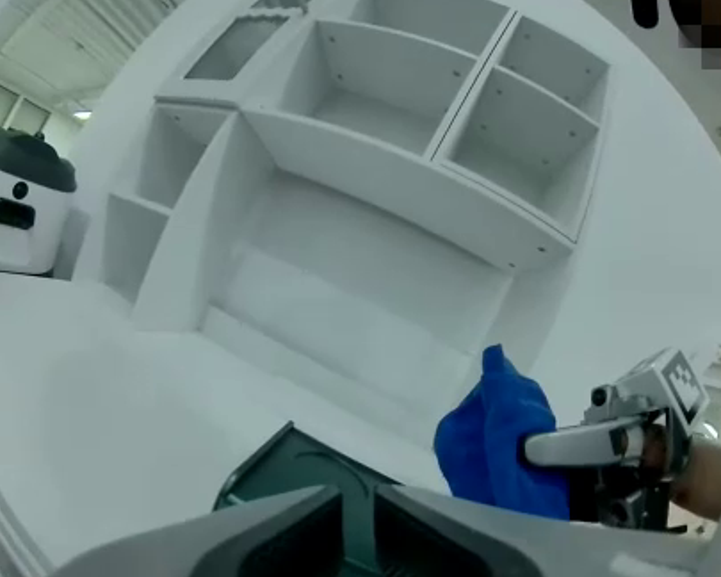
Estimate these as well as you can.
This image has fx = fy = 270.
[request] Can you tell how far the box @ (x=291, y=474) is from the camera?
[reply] 7.7 in
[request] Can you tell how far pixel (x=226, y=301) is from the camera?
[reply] 27.7 in
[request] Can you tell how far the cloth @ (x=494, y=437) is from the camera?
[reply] 6.2 in
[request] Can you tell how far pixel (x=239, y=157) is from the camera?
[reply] 22.7 in
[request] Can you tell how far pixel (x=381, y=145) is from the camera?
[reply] 18.0 in
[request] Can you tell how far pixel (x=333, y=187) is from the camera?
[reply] 28.0 in
